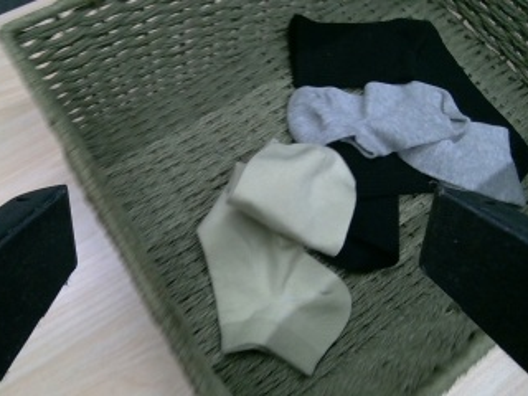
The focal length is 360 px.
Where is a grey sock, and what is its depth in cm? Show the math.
Position in the image: (401, 131)
Edges: (294, 93), (512, 155)
Apparent size = √((512 − 294)² + (155 − 93)²) = 227 px
True size ≈ 17.9 cm
Distance from the camera = focal length × true size ÷ apparent size = 360 × 17.9 ÷ 227 = 28.4 cm
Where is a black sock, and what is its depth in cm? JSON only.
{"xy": [377, 223], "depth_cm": 26.5}
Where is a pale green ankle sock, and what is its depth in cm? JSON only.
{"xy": [281, 254], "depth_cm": 25.7}
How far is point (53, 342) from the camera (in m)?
0.248
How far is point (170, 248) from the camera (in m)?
0.267
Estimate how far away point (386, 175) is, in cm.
27.7
